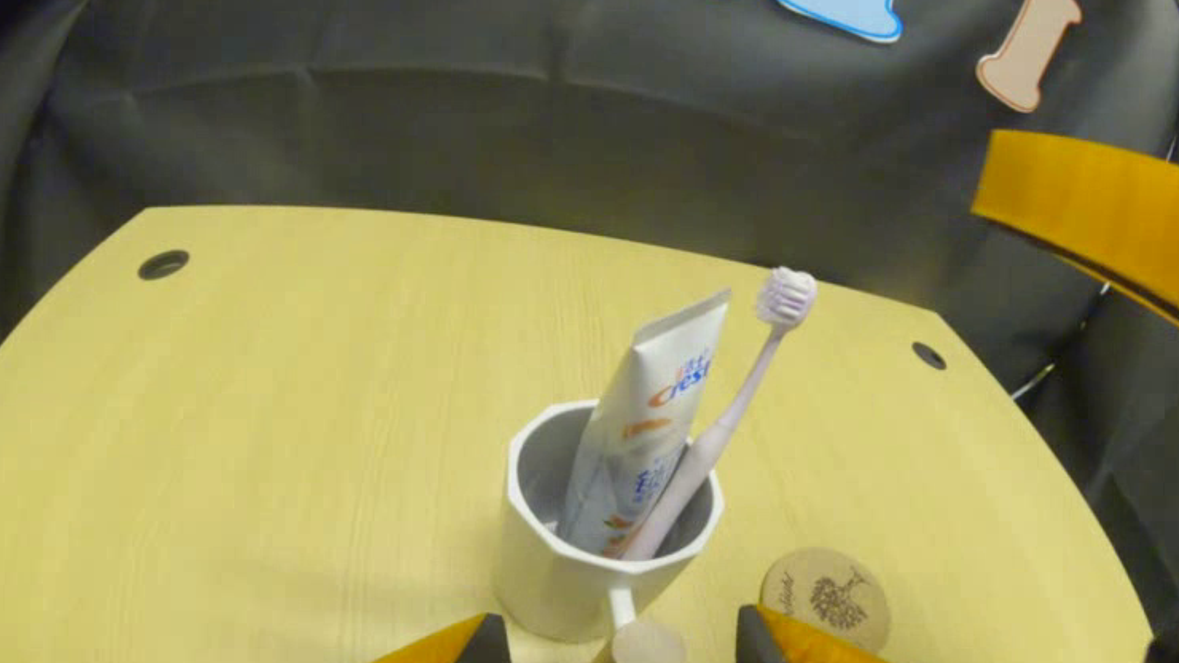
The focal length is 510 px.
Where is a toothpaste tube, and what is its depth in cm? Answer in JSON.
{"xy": [633, 442], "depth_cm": 17.2}
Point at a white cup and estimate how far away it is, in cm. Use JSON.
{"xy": [555, 582], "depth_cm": 18.3}
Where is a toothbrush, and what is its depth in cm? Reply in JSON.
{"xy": [789, 290], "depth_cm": 16.2}
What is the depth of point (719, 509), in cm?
20.1
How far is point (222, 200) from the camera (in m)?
0.478
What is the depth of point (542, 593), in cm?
19.6
